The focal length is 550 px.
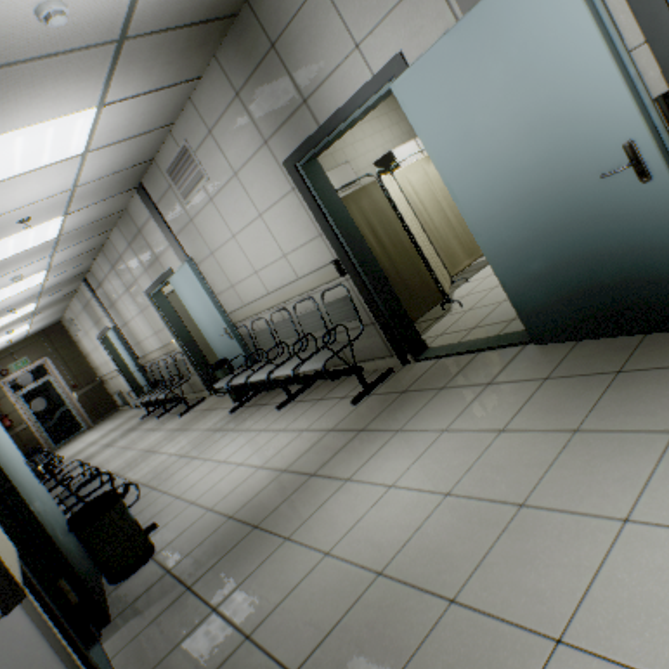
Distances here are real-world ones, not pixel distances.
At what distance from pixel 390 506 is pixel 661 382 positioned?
152 cm

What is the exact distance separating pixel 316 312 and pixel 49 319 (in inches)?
517

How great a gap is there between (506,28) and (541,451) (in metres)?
2.11

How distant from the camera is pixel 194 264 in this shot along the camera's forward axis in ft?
24.3

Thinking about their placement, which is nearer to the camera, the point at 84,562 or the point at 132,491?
the point at 84,562

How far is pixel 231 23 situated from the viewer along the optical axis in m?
4.40

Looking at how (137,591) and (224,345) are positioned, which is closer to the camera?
(137,591)

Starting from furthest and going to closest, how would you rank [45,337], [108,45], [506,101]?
[45,337]
[108,45]
[506,101]

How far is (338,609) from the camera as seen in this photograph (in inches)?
101

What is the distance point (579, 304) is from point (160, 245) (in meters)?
6.70

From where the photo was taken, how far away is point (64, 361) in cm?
1825

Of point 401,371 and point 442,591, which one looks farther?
point 401,371

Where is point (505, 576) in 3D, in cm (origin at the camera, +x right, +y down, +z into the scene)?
(64, 88, 210)

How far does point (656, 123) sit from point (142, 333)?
36.0 feet

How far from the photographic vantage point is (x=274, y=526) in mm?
3742

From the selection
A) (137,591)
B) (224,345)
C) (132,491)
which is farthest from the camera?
(224,345)

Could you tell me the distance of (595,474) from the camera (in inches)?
89.3

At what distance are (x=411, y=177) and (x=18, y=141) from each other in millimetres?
4158

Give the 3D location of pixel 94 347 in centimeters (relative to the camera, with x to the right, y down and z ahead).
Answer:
(-655, 23, 1657)

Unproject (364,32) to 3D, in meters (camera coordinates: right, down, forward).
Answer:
(0.21, -2.02, 3.48)

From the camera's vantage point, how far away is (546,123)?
2697 millimetres

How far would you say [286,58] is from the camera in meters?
4.19

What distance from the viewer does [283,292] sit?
6.25 m
